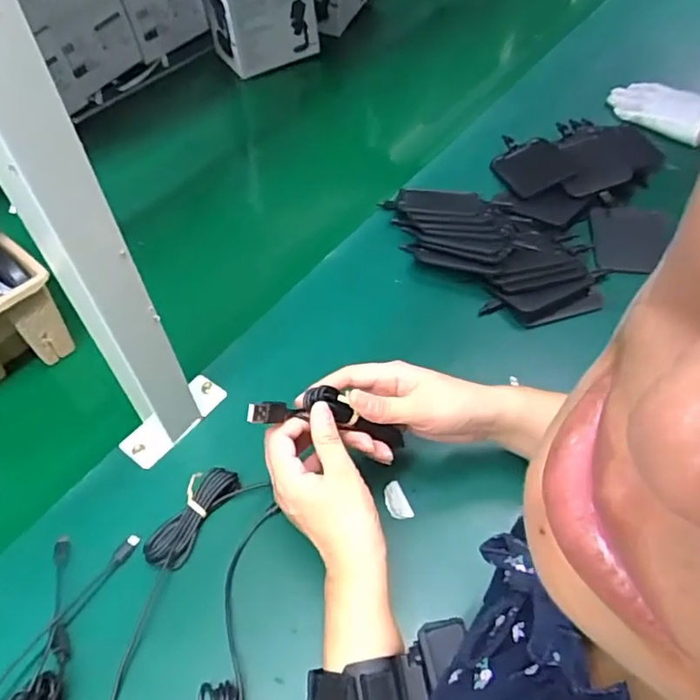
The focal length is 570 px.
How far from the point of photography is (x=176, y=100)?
0.921m

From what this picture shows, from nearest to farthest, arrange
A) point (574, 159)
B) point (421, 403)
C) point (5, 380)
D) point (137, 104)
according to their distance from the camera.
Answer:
point (421, 403)
point (5, 380)
point (574, 159)
point (137, 104)

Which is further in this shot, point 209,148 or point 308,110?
point 308,110

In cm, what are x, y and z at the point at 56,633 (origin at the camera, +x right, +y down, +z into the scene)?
(-21.5, 20.7, 41.6)

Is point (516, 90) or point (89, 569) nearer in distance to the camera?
point (89, 569)

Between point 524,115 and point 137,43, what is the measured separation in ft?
2.091

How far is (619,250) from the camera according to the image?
646mm

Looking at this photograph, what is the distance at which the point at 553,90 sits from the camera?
930 millimetres

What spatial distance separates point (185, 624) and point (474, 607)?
21.7 centimetres

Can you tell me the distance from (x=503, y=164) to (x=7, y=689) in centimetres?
73.3

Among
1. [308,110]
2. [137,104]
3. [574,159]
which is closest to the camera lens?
[574,159]

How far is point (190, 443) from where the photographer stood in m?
0.518

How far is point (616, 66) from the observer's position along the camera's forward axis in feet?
3.209

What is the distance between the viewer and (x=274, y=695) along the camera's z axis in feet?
1.291

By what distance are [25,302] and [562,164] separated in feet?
2.044

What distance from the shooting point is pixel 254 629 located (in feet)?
1.388

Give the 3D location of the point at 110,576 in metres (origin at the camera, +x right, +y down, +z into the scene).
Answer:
(-0.186, 0.176, 0.441)

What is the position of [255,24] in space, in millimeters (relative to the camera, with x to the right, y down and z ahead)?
(-145, -501, 877)

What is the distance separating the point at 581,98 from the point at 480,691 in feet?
3.096

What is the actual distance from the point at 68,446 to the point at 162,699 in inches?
12.34

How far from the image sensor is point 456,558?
17.80 inches

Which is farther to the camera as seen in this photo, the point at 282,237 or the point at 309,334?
the point at 282,237

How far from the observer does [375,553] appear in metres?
0.376
